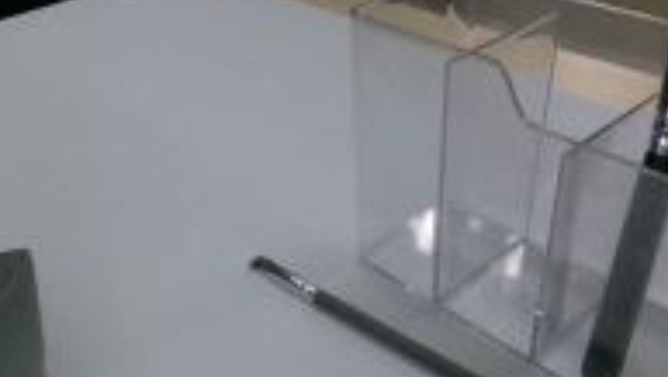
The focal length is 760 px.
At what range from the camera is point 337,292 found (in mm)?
281

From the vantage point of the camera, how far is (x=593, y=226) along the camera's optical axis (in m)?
0.20

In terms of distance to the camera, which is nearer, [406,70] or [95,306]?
[406,70]

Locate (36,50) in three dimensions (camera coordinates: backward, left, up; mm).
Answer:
(-498, 196, 91)

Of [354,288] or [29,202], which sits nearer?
[354,288]

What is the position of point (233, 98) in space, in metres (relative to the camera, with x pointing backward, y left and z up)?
(-0.424, 0.056, 0.050)

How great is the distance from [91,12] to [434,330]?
403 mm

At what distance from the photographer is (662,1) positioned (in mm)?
1425

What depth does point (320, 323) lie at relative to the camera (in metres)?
0.27

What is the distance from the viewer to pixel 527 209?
22.0 centimetres

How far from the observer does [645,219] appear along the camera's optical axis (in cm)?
19.2

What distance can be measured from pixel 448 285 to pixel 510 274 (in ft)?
0.10

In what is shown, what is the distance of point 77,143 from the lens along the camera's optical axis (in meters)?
0.39

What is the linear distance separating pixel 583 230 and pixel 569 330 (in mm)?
37

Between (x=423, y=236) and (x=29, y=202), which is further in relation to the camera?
(x=29, y=202)

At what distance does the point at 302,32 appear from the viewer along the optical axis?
0.50 meters

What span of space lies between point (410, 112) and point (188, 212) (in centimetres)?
13.1

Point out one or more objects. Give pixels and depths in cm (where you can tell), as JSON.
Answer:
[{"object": "thin brush", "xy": [434, 361], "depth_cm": 24.5}, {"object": "clear organizer", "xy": [569, 160]}]
